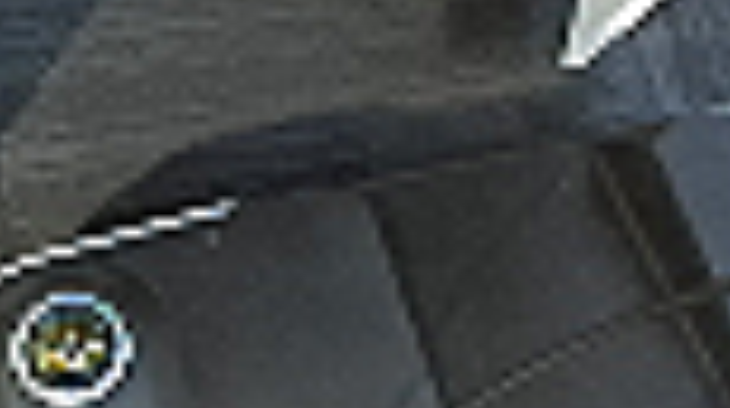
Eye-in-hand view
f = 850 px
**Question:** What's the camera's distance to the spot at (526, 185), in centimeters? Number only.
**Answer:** 57.4

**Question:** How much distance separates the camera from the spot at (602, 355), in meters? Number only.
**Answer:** 0.517

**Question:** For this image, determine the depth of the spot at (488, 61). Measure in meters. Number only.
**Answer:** 0.863

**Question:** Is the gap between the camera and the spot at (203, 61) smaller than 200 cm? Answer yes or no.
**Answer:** yes

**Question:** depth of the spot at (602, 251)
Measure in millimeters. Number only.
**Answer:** 558

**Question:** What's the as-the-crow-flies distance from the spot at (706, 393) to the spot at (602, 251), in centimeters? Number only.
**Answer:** 10.8

